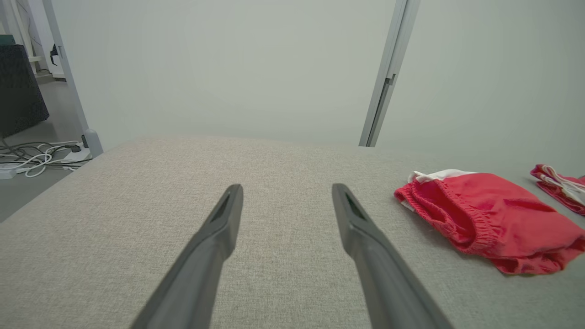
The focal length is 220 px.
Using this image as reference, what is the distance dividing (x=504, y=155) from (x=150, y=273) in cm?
118.5

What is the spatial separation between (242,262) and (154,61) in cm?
74.6

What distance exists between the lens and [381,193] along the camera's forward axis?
332mm

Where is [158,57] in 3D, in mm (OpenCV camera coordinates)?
(-415, -364, 676)

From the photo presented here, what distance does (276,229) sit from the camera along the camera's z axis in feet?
0.841

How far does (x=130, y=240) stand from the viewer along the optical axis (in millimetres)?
229

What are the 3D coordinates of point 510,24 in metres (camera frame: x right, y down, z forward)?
(0.672, -0.463, 0.640)

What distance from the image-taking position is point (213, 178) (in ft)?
1.103

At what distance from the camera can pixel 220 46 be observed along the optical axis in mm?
667

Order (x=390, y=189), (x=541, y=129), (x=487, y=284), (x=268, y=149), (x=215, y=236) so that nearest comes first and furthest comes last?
(x=215, y=236) → (x=487, y=284) → (x=390, y=189) → (x=268, y=149) → (x=541, y=129)

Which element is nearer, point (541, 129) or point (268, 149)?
point (268, 149)

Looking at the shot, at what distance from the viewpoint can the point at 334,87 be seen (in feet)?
2.411

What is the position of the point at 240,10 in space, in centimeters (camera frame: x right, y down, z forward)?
(-14.8, -46.7, 62.1)

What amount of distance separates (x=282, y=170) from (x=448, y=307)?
10.59 inches

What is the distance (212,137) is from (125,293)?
0.371 metres

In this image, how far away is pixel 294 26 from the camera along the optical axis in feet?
2.114

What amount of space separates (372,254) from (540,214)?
340 mm

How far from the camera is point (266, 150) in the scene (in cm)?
44.8

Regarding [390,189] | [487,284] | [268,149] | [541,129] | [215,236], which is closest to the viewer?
[215,236]

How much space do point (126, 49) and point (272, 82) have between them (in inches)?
17.89

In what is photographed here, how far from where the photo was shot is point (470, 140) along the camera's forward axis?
33.01 inches

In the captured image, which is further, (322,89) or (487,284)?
(322,89)

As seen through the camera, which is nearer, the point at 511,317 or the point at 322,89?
the point at 511,317
